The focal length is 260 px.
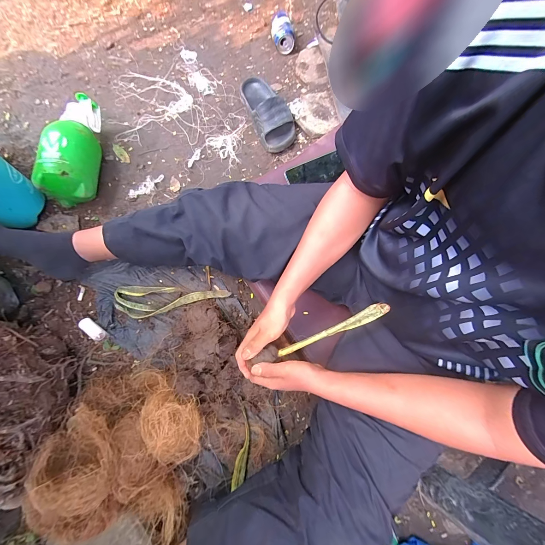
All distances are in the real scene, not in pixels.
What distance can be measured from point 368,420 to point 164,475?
367mm

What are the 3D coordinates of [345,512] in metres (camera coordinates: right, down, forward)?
(0.100, 0.329, 0.360)

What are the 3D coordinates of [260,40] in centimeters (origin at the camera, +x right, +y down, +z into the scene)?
(-4.0, -79.0, 89.3)

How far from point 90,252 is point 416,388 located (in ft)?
2.220

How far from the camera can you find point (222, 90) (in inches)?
32.70

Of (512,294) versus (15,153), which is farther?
(15,153)

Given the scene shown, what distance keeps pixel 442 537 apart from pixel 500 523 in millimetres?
198

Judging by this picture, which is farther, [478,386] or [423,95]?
[478,386]

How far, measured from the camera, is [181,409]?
458 mm

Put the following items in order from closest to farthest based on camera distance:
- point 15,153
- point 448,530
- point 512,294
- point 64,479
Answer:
1. point 512,294
2. point 64,479
3. point 448,530
4. point 15,153

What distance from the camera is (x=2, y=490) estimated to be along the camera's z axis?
35.8 centimetres

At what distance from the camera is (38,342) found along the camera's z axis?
1.630 feet

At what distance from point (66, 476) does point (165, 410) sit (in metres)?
0.142

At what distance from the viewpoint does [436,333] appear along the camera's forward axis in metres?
0.315

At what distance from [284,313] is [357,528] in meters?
0.309

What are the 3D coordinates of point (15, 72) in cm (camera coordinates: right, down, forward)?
(-81.7, -63.6, 83.3)

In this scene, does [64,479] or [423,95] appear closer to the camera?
[423,95]

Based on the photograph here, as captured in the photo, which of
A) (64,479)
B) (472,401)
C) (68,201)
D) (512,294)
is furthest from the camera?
(68,201)

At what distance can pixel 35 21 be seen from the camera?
886 mm

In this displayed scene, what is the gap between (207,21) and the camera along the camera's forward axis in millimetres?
907

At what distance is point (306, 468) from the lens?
0.410m

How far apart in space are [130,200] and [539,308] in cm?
82.2

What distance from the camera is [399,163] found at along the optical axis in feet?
0.977
